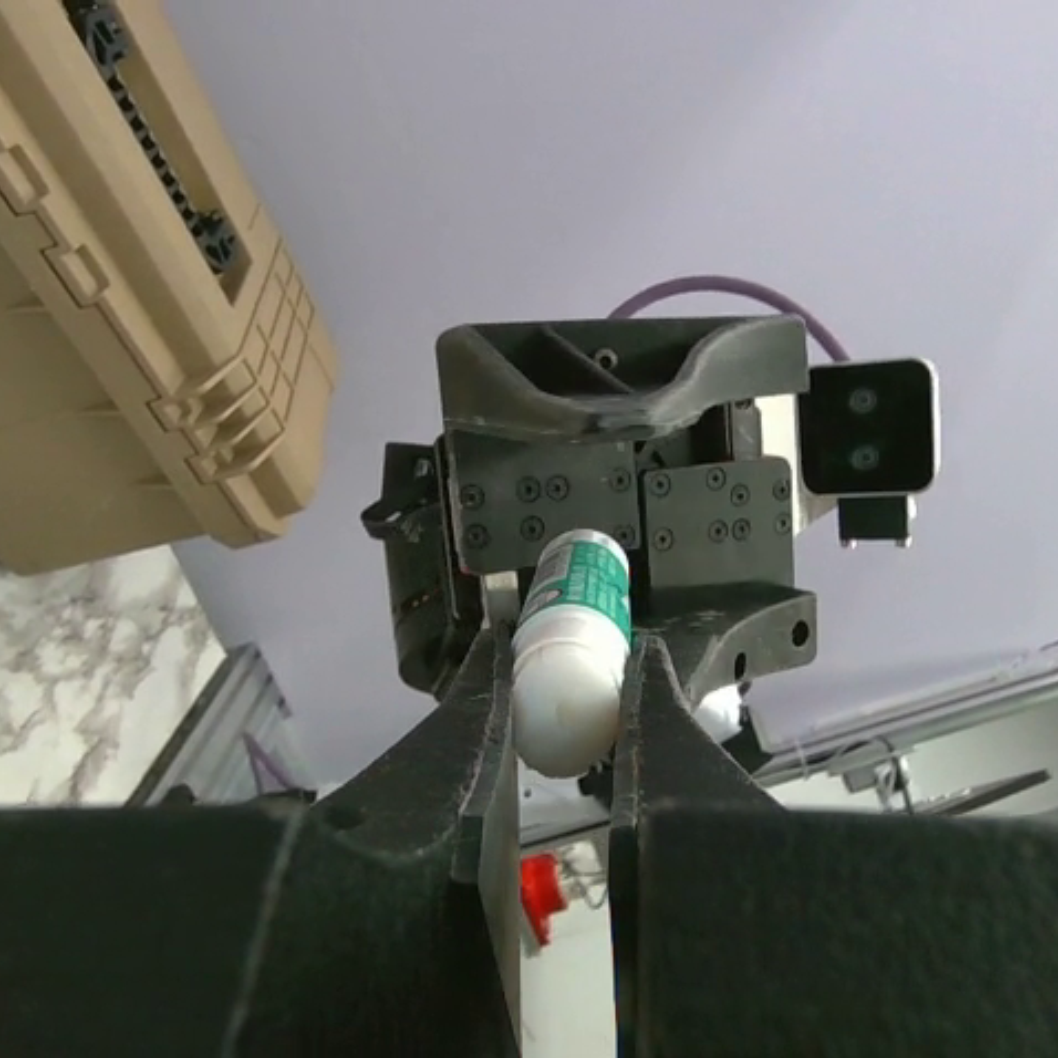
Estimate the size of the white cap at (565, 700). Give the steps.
Actual size: about 1.8 cm
Edge pixels: (565, 640), (565, 775)
Size in pixels = 775 - 640 = 135 px
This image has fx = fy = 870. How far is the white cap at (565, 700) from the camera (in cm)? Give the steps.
Distance from the camera = focal length * actual size / size in pixels = 870 * 1.8 / 135 = 11.6 cm
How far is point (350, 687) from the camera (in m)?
0.915
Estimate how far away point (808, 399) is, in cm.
27.6
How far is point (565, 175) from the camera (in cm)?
71.4
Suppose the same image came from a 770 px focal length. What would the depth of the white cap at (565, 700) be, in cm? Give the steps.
Distance from the camera = focal length * actual size / size in pixels = 770 * 1.8 / 135 = 10.3 cm
